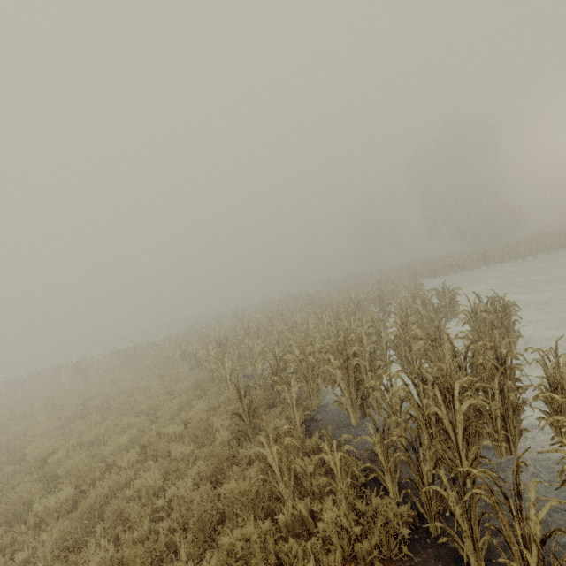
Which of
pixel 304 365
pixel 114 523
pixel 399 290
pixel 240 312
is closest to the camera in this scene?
pixel 114 523

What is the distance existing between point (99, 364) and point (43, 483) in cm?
1899

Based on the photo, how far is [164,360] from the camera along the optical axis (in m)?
18.4

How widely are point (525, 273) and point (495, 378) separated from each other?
785 inches

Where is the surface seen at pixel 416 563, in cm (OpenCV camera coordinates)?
(160, 336, 339)

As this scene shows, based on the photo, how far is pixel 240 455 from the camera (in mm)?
5801

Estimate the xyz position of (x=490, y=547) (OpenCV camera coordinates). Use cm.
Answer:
(247, 316, 338)

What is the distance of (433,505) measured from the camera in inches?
139

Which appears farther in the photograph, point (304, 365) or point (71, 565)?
point (304, 365)

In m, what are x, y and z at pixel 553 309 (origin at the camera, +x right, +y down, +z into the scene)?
(10.90, 1.05, 11.42)

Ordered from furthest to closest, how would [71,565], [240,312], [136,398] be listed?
[240,312] > [136,398] > [71,565]

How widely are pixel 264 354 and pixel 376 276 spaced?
975 inches

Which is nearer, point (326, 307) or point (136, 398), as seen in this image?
point (136, 398)

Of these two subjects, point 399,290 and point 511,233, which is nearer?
point 399,290

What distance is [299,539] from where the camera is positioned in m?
4.10

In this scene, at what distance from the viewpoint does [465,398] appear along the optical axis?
14.2 feet

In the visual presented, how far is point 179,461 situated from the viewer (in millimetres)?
6820

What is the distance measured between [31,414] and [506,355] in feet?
65.8

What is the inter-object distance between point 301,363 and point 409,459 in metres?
4.41

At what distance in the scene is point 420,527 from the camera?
3.82 metres
